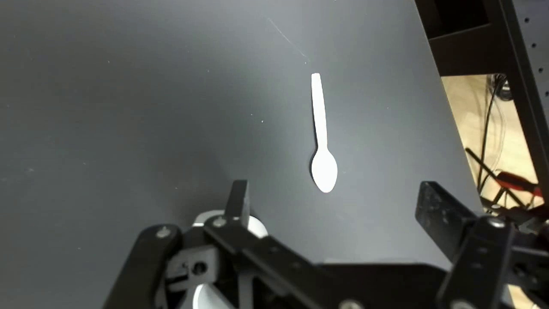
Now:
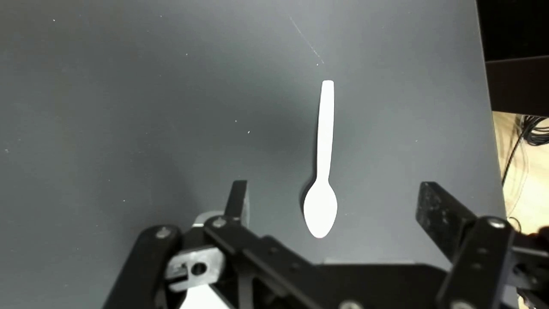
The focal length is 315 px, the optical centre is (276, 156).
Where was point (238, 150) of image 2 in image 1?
[256, 136]
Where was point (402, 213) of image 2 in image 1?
[387, 165]
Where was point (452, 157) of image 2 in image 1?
[416, 116]
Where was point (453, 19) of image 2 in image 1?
[399, 14]
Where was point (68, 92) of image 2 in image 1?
[123, 113]
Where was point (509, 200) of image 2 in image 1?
[493, 154]
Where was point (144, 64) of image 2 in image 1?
[177, 83]
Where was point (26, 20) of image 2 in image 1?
[85, 65]
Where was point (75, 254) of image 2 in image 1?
hidden
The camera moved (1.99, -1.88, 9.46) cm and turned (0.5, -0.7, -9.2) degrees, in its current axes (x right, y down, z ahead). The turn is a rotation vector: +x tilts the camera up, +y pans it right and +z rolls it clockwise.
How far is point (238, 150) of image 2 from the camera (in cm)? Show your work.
Same point in image 1: (256, 136)
Lens distortion: small
Corrected for the turn = (256, 136) rotated by (-0.5, 0.7, 9.2) degrees = (263, 136)
Disparity in x = 263 - 238 = 25 px
Pixels from centre = 263 - 276 = -13 px
Depth = (focal length * move right - pixels from centre * move ahead) / disparity = (315 * 1.99 - (-13) * 9.46) / 25 = (626.85 - (-122.98)) / 25 = 749.83 / 25 = 30.0 cm
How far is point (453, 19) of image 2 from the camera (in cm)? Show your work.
Same point in image 1: (399, 14)
Lens distortion: small
Corrected for the turn = (399, 14) rotated by (-0.5, 0.7, 9.2) degrees = (424, 38)
Disparity in x = 424 - 453 = -29 px
Pixels from centre = 424 - 276 = 148 px
Depth = (focal length * move right - pixels from centre * move ahead) / disparity = (315 * 1.99 - 148 * 9.46) / (-29) = (626.85 - 1400.08) / (-29) = -773.23 / (-29) = 26.7 cm
